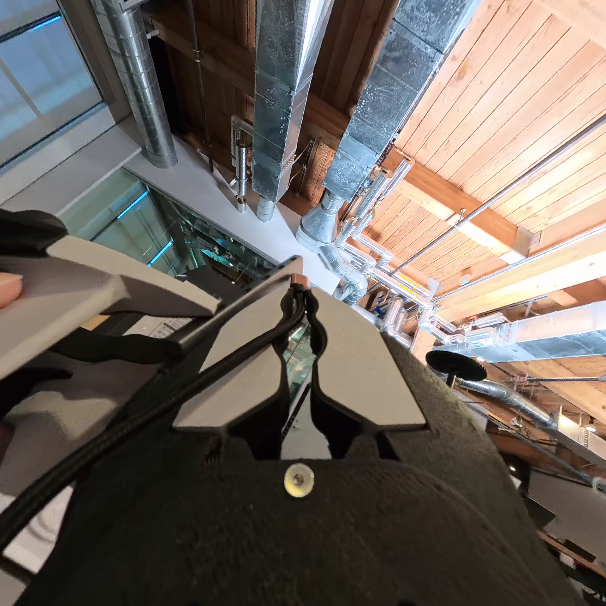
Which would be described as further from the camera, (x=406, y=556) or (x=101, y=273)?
(x=101, y=273)

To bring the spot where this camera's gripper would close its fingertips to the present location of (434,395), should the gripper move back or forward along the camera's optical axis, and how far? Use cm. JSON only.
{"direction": "back", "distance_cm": 7.4}

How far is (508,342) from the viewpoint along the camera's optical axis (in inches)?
99.21

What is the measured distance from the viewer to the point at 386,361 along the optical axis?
83 millimetres

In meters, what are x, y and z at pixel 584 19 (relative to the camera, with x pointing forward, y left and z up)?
(1.172, -1.299, 1.307)

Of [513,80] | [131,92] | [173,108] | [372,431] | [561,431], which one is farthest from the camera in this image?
[561,431]

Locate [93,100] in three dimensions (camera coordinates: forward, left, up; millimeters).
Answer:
(2733, 2247, 2173)

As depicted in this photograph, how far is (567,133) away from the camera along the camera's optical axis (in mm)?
1742

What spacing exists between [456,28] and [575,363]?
4.215 m

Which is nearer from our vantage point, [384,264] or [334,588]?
[334,588]

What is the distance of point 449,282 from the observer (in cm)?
330.2

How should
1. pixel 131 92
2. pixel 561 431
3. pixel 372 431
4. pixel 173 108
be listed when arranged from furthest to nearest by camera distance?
1. pixel 561 431
2. pixel 173 108
3. pixel 131 92
4. pixel 372 431

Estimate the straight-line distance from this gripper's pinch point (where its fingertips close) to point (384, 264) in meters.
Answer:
3.152

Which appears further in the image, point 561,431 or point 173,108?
point 561,431

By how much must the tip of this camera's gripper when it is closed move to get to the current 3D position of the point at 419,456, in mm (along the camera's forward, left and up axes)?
(-88, -28, -42)

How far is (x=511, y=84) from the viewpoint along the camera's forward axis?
1.688 m

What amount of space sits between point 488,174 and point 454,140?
1.383 ft

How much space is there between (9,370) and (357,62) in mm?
2746

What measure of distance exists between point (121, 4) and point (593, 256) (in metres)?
3.628

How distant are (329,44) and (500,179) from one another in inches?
69.39

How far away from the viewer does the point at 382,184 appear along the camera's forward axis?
2004 millimetres

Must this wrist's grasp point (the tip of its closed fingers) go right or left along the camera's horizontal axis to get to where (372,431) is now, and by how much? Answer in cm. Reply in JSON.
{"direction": "right", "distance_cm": 1.9}

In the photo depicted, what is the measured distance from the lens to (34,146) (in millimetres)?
2487

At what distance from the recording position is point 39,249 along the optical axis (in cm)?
8.2

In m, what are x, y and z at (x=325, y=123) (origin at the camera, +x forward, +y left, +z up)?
(2.254, -0.197, 1.594)

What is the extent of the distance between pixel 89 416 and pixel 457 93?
8.700 feet

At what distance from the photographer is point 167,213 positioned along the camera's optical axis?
4642 millimetres
